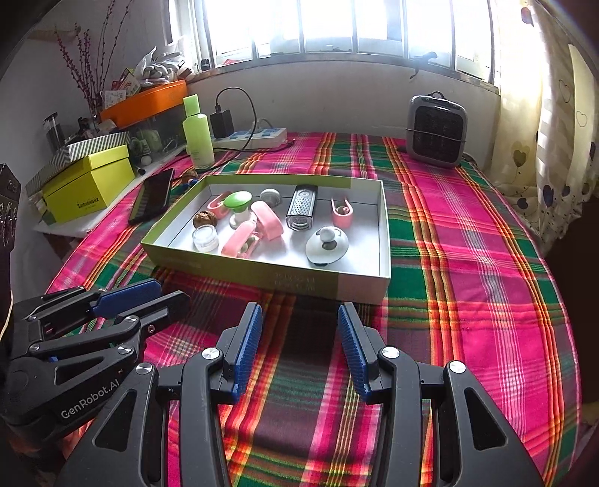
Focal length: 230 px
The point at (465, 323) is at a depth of 15 cm.
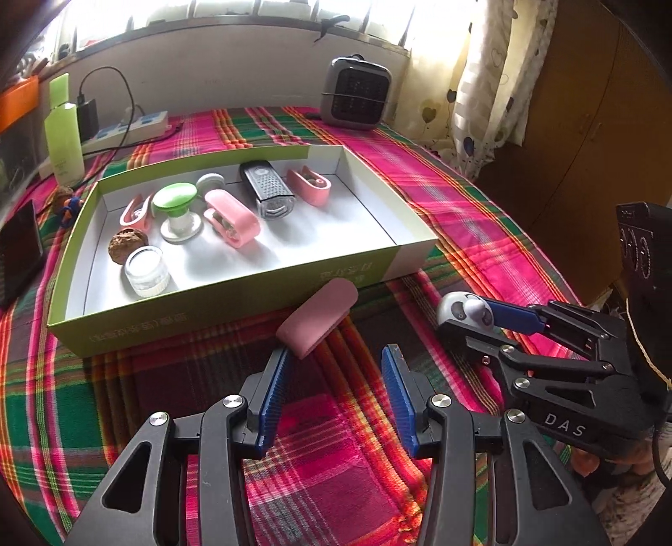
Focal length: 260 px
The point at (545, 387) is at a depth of 7 cm.
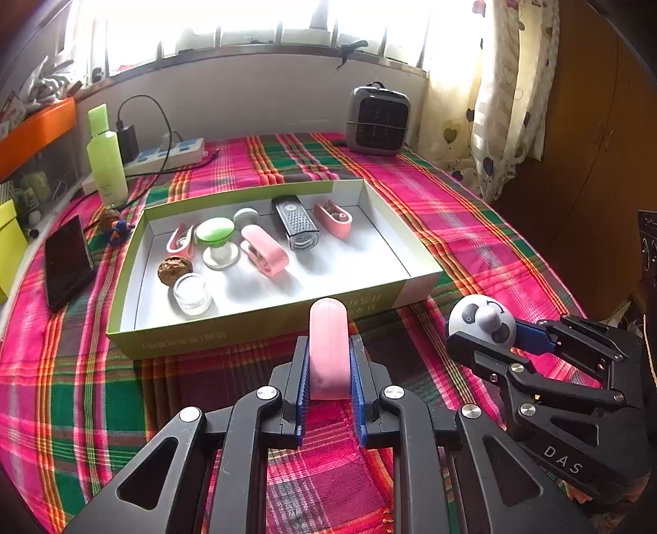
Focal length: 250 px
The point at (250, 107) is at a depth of 47 cm.
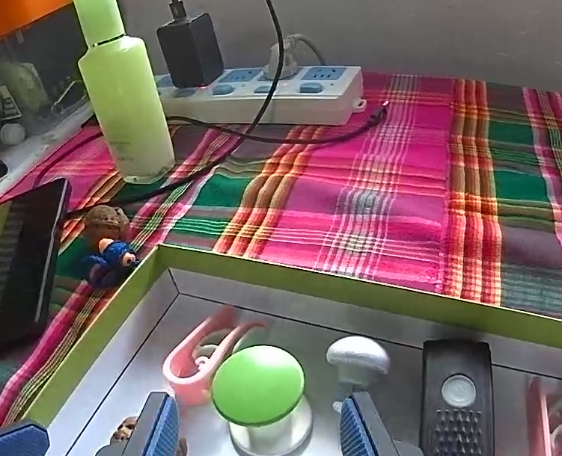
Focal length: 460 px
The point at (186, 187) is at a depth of 33 cm.
